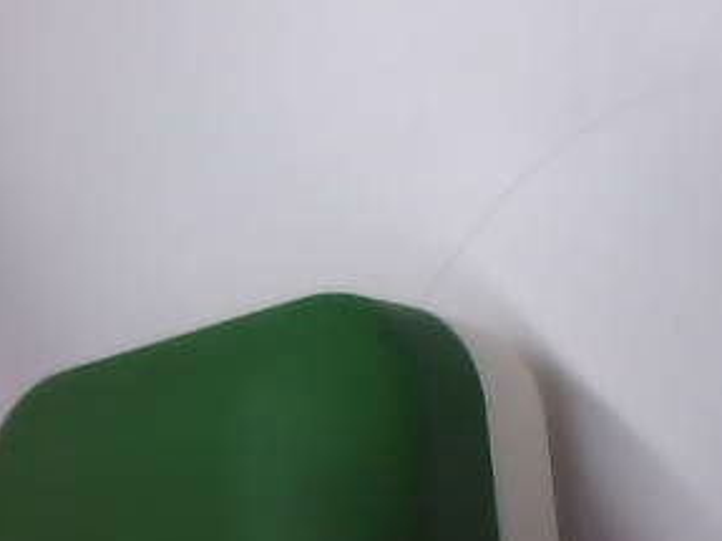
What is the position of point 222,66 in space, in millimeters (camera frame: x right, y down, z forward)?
(-36, -54, 305)

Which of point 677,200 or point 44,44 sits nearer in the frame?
point 677,200

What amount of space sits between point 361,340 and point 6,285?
0.632 feet

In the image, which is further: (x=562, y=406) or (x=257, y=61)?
(x=257, y=61)

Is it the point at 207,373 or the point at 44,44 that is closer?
the point at 207,373

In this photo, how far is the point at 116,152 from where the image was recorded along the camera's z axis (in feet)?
1.066

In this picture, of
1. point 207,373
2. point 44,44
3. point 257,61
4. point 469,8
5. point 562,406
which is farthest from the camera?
point 44,44

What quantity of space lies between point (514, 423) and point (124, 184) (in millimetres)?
156

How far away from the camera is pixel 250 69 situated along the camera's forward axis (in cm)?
29.8

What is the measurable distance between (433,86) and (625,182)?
57mm

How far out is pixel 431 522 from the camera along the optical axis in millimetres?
167

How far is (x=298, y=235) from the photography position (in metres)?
0.273

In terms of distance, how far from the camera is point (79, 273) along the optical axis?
32.2 centimetres

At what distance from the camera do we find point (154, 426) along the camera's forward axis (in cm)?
18.9

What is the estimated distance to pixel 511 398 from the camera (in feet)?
0.685

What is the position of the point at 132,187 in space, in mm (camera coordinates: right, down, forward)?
(-61, -23, 317)

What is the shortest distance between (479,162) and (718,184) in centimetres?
5.6

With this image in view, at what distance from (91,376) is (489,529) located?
77 mm

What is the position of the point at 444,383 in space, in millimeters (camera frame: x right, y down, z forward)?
(13, 18, 179)

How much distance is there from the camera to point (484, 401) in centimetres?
19.2

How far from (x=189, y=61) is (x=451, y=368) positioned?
6.38 inches

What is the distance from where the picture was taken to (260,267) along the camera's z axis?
10.96 inches

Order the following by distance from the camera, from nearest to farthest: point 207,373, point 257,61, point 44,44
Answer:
point 207,373
point 257,61
point 44,44
